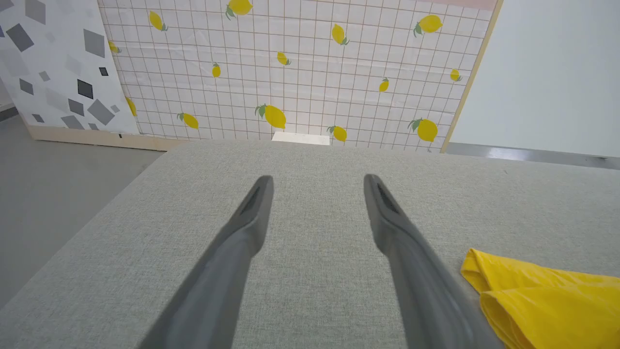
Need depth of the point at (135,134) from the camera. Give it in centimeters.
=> Depth: 101 cm.
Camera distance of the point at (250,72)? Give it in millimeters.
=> 839 mm.
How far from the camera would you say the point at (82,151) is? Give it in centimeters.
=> The depth is 104 cm.
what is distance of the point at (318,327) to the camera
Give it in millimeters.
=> Looks like 175 mm.
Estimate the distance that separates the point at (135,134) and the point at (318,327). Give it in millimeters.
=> Roughly 1161 mm.
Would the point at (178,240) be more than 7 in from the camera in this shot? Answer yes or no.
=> yes
